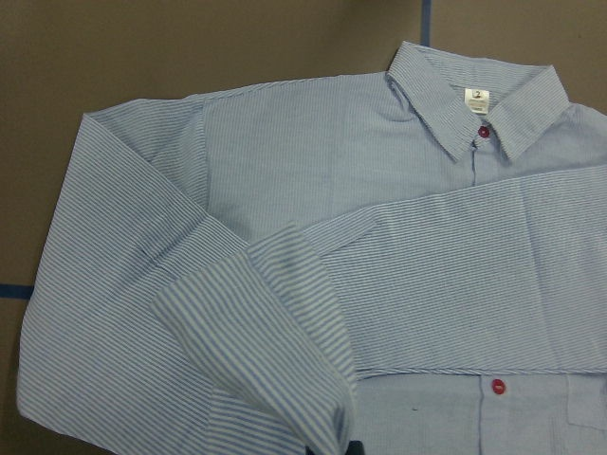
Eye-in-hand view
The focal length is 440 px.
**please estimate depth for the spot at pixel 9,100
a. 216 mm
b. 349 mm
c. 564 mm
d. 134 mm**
b

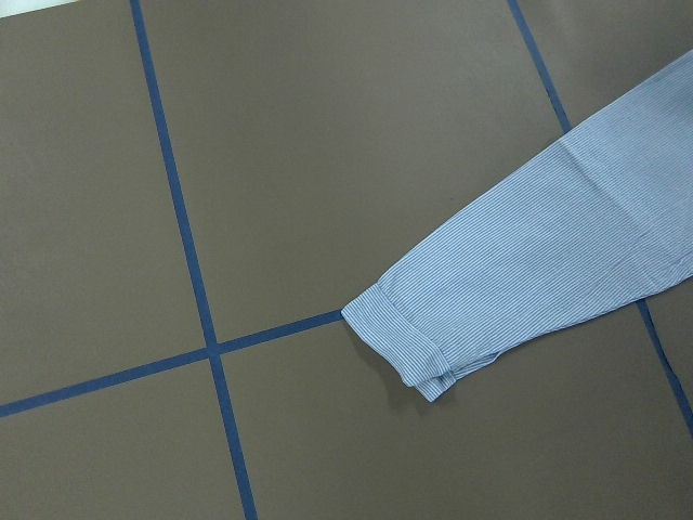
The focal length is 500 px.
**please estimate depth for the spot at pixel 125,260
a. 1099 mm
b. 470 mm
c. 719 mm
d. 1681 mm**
b

